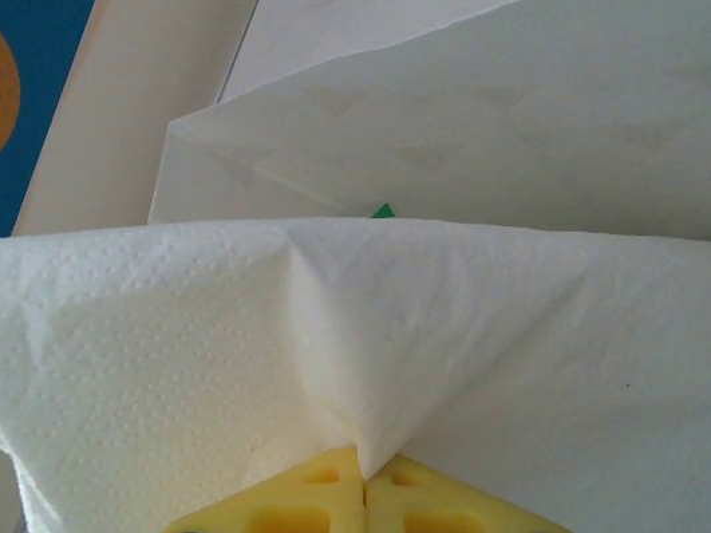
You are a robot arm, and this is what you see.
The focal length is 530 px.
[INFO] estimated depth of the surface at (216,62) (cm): 69.2
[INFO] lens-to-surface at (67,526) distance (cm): 9.2
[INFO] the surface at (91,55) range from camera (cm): 58.9
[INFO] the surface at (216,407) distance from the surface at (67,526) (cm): 3.5
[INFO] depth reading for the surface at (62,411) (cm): 8.6
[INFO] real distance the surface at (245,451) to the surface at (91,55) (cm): 62.4
